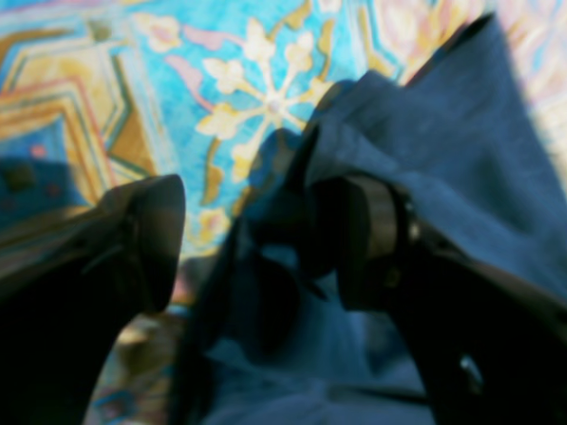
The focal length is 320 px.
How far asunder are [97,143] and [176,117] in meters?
0.028

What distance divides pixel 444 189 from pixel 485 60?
6.5cm

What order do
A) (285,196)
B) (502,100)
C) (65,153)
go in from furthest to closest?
(502,100)
(285,196)
(65,153)

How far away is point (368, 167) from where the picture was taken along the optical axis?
13.4cm

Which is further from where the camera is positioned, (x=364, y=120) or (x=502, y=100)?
(x=502, y=100)

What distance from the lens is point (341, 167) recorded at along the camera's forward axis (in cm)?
12.9

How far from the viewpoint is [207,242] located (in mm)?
123

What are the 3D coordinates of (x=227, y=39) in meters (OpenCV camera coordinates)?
(-0.021, -0.065, 0.120)

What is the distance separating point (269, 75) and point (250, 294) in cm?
8.5

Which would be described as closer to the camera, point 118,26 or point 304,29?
point 118,26

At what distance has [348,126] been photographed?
0.433 feet

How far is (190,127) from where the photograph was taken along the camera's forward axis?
0.385 ft

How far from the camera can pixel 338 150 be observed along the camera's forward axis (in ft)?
0.427

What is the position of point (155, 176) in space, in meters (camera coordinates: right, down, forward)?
(-0.043, -0.012, 0.106)

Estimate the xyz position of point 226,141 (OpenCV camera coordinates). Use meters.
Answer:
(-0.022, -0.027, 0.123)

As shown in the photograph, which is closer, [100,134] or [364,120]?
[100,134]

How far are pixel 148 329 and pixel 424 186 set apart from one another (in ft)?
0.430

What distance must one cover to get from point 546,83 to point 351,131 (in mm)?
155

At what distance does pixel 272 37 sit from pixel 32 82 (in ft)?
0.278

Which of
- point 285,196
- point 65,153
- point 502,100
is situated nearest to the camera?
point 65,153

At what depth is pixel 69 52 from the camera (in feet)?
0.329

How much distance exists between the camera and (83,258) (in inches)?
2.62

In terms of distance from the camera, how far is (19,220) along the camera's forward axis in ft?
0.322
